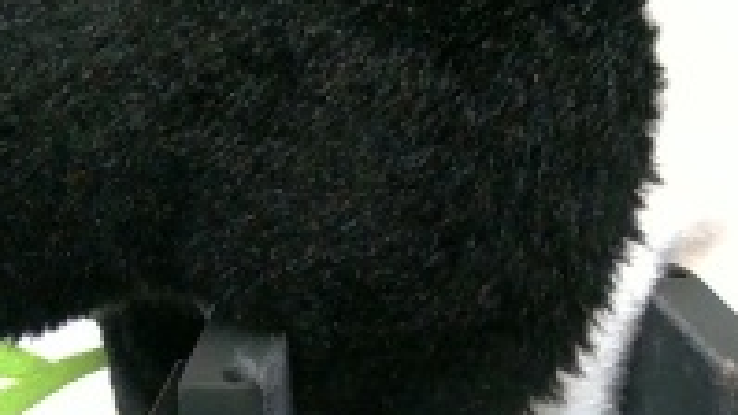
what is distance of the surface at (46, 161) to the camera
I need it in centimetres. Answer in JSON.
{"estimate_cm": 7.9}
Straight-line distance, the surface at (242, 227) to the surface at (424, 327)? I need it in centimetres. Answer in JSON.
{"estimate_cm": 2.1}
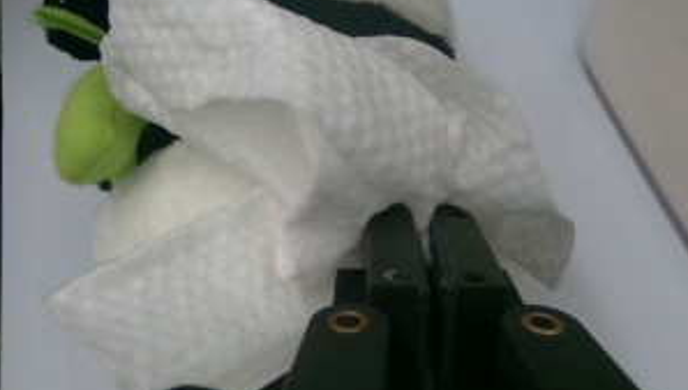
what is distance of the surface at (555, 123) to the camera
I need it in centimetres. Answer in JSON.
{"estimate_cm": 26.9}
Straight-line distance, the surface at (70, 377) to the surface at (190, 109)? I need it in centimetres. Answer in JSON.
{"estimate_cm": 17.1}
